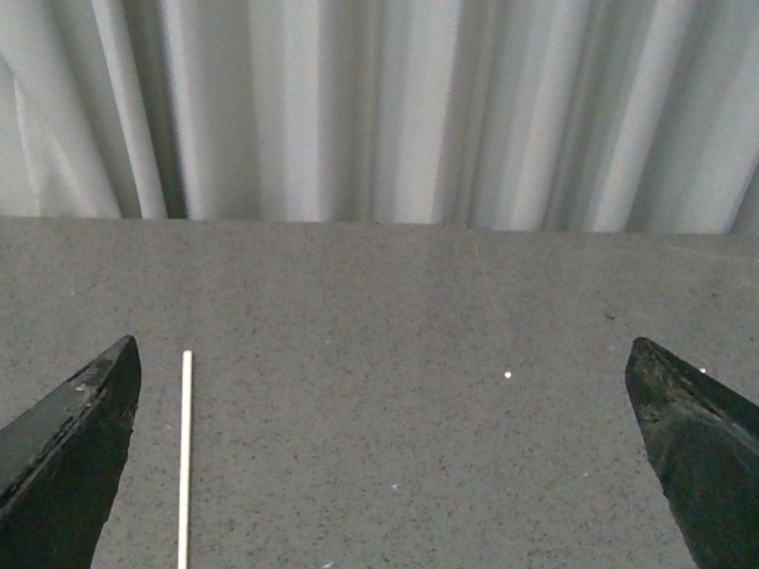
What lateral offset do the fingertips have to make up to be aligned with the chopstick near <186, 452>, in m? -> left: 0.105 m
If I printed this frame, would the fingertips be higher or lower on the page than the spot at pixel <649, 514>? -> higher
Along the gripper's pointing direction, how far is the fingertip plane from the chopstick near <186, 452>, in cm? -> 20.2 cm
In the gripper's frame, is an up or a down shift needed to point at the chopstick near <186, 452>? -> down
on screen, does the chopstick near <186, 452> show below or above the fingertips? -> below
